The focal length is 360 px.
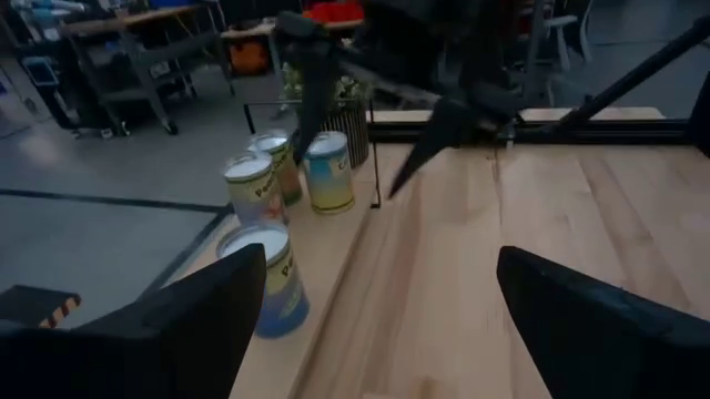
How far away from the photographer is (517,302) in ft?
0.320

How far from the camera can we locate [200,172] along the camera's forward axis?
2.761m

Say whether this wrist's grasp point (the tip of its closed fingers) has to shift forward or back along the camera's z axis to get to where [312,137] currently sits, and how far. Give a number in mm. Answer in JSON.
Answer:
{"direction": "forward", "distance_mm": 152}

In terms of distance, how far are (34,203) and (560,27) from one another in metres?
4.172

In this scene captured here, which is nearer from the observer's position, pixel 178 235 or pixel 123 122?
pixel 178 235

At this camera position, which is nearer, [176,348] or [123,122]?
[176,348]

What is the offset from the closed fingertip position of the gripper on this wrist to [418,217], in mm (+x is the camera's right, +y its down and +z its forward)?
(85, 4, 448)

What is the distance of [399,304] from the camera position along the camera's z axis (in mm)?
427

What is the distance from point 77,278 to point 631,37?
4991 millimetres

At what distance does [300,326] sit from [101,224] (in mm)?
2535

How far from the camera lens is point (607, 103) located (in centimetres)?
64.3

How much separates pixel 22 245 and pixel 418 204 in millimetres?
2740

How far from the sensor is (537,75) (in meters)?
2.788

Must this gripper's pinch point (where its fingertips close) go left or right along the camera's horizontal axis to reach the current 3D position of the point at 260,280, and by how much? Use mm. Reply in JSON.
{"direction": "left", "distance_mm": 37}

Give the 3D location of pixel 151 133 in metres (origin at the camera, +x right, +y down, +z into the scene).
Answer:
(-2.088, -0.703, 3.615)

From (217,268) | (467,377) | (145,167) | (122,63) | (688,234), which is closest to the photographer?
(217,268)

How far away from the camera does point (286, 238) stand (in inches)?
12.77

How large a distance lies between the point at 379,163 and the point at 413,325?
0.380 metres

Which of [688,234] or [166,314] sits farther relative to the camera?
[688,234]

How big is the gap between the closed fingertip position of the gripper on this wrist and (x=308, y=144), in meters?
0.169

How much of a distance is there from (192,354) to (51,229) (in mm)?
3003

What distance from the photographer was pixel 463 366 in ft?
1.167

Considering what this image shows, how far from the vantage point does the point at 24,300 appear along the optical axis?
1733 mm

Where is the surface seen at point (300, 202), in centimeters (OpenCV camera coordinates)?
(-8.8, -0.1, 55.0)

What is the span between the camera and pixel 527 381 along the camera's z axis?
335 mm

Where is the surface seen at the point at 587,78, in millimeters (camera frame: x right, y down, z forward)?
(1857, -1008, 2871)

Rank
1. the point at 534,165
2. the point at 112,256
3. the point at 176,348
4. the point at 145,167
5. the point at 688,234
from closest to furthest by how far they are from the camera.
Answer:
the point at 176,348 < the point at 688,234 < the point at 534,165 < the point at 112,256 < the point at 145,167
